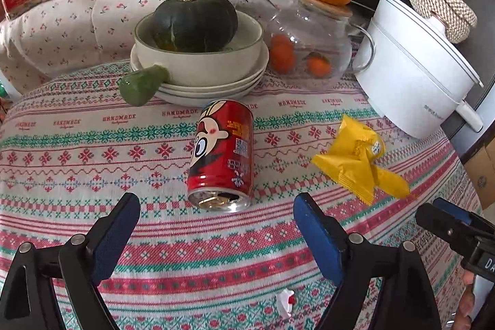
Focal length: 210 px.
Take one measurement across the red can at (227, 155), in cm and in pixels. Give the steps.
Actual size ~ 4.9 cm
Edges: (192, 153), (252, 158)
Size in the image = sqrt((252 - 192)**2 + (158 - 153)**2) = 60 px
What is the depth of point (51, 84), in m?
0.244
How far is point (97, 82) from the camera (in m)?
0.257
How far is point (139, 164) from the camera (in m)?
0.196
